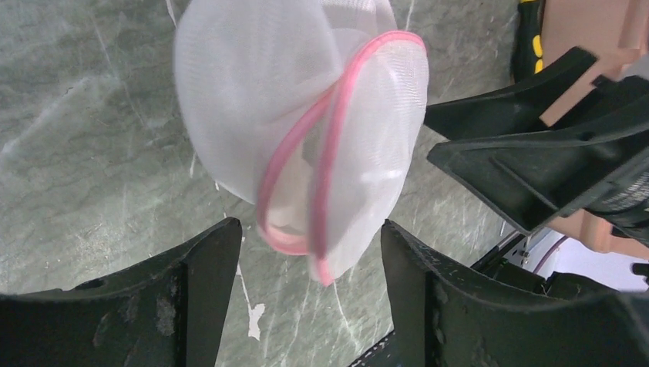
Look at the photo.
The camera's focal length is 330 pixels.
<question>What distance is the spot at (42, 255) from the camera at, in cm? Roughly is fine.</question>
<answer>16</answer>
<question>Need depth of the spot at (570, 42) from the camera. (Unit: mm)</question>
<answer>384</answer>
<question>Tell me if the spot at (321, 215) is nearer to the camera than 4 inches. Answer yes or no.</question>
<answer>No</answer>
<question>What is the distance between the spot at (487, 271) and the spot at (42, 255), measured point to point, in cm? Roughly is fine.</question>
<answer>50</answer>
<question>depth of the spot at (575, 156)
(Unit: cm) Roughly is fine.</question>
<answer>19</answer>
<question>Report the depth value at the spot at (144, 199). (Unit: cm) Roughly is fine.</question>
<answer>19</answer>
